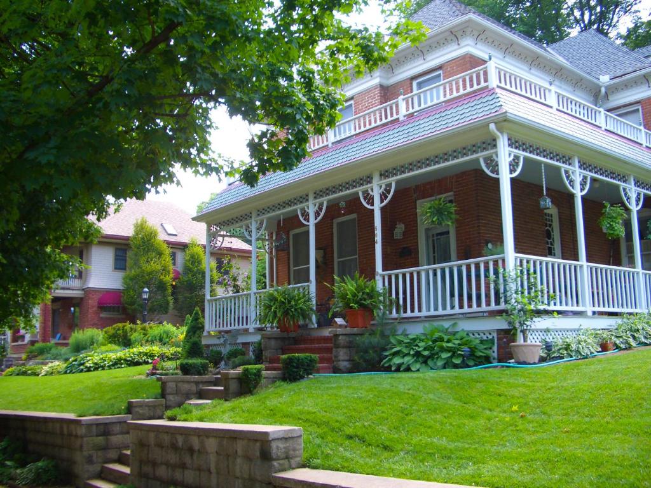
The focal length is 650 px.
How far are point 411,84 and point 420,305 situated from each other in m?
7.63

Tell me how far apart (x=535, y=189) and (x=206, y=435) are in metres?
10.9

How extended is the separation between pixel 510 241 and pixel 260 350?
5.87 m

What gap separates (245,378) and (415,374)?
2.63 meters

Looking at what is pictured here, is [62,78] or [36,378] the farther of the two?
[36,378]

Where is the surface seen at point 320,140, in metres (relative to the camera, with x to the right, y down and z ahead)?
(-0.12, -2.62, 16.50)

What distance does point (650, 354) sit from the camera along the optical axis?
919 cm

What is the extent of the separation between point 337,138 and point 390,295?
483 centimetres

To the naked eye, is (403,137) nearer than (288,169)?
No

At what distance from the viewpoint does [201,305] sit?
3312 centimetres

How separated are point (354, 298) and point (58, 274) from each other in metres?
6.12

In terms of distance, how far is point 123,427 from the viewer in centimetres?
962

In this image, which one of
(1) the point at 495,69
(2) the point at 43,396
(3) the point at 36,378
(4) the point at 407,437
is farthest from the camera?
(3) the point at 36,378

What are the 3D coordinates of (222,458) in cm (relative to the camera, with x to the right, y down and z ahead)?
(-104, 216, 654)

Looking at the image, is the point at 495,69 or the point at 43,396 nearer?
the point at 495,69

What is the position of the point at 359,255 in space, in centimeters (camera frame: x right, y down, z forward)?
(84, 29, 1603)

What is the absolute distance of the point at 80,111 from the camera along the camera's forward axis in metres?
7.07

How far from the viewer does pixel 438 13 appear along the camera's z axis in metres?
18.9

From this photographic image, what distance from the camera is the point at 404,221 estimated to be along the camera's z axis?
49.8 ft

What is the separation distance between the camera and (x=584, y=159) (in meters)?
12.7

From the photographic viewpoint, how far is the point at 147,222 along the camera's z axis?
34500 millimetres

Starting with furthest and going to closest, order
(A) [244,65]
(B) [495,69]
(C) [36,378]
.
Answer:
(C) [36,378] > (B) [495,69] > (A) [244,65]

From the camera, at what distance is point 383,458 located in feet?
20.0
